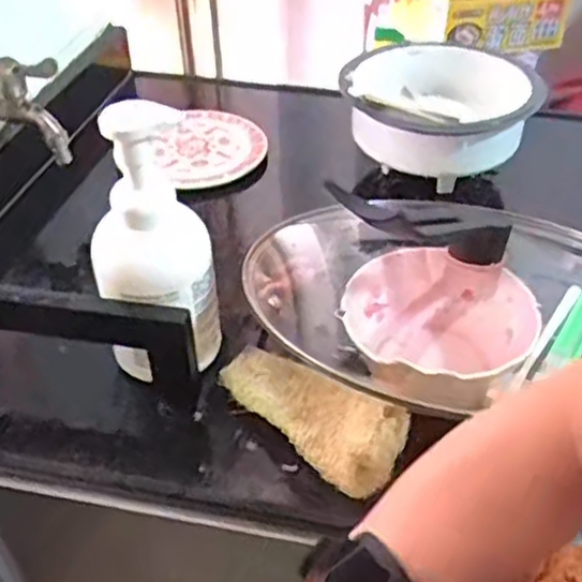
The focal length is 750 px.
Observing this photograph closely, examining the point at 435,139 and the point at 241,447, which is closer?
the point at 241,447

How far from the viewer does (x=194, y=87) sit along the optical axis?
1004mm

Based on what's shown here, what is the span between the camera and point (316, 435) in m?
0.503

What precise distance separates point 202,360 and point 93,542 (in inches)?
7.56

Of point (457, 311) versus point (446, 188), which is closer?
point (457, 311)

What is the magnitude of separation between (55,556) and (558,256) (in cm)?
50.7

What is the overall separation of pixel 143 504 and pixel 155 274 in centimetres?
15.5

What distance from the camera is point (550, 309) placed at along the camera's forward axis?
2.263 ft

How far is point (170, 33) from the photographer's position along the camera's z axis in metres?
1.854

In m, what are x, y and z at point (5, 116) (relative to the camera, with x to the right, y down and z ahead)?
(-0.261, -0.160, 0.709)

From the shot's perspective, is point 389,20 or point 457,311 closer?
point 457,311

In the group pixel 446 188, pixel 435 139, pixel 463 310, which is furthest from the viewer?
pixel 446 188

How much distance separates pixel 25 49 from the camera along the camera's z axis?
1863mm

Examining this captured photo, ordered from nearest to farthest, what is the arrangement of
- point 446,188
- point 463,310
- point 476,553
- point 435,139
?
point 476,553
point 463,310
point 435,139
point 446,188

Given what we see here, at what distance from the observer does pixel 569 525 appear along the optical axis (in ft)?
1.160

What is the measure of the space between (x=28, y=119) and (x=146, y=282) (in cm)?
28.0

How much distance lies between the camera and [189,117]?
34.15 inches

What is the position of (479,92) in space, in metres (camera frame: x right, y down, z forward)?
(0.212, -0.222, 0.846)

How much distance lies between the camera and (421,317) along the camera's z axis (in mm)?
603

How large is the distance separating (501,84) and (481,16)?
2.126ft

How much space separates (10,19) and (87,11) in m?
0.178

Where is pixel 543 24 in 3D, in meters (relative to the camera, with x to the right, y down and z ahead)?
(0.483, -0.509, 1.438)

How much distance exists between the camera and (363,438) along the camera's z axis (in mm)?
487
